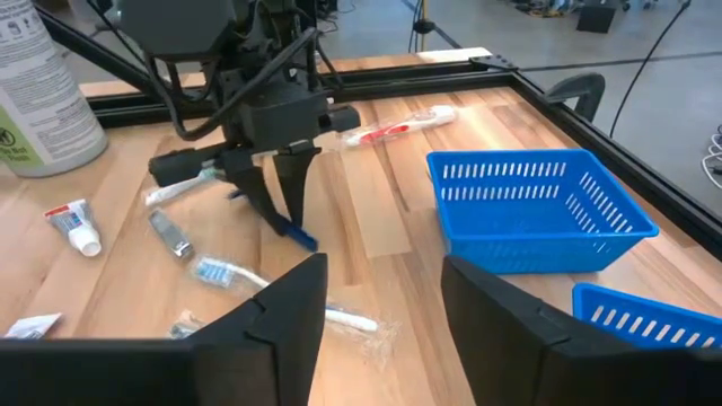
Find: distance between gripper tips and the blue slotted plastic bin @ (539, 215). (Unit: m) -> 0.291 m
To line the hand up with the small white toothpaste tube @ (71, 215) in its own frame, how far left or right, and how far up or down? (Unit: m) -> left: 0.286 m, down: 0.076 m
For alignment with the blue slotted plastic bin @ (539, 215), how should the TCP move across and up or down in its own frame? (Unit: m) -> right: 0.163 m, down: 0.077 m
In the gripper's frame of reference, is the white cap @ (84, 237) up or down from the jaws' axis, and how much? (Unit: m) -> down: 0.085 m
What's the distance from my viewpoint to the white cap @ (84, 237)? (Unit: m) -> 0.323 m
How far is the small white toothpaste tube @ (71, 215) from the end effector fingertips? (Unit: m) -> 0.373 m
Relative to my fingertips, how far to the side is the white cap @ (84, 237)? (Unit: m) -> left: 0.255 m
